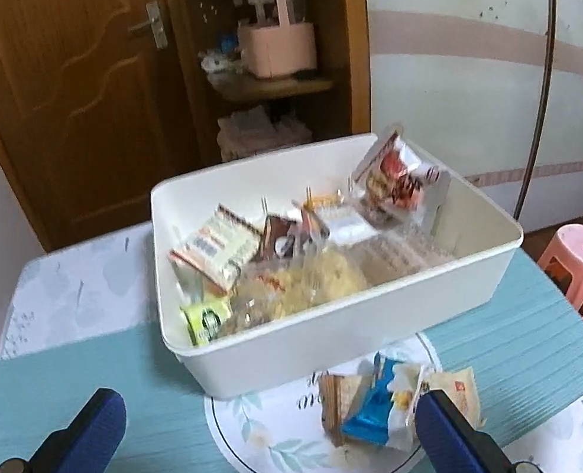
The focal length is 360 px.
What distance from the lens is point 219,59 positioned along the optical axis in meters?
1.13

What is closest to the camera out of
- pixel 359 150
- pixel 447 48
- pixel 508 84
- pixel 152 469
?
pixel 152 469

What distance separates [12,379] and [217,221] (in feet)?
0.97

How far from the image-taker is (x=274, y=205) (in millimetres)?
456

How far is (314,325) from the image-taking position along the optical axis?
0.24 meters

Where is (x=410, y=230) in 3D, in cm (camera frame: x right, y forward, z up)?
(12.0, 35.7, 0.8)

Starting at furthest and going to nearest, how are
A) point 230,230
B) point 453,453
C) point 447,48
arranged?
point 447,48 → point 230,230 → point 453,453

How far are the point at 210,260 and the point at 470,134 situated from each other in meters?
1.01

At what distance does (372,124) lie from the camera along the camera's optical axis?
918 mm

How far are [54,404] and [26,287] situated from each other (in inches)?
8.70

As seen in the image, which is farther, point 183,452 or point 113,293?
point 113,293

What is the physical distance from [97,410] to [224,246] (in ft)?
0.89

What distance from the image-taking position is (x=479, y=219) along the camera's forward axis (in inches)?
13.16

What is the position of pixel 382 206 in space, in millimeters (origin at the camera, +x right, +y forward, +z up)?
(103, 406, 35)

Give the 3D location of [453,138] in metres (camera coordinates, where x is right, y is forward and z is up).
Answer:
(0.496, 1.019, 0.315)

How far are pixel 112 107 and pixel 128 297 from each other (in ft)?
3.79

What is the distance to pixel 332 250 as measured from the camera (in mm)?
296

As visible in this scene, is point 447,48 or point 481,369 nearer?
point 481,369

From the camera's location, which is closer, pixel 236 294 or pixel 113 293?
pixel 236 294

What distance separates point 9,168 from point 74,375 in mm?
1370

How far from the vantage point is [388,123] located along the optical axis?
3.055 ft

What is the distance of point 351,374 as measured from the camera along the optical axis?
28.3cm

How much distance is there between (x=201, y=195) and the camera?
0.42 metres
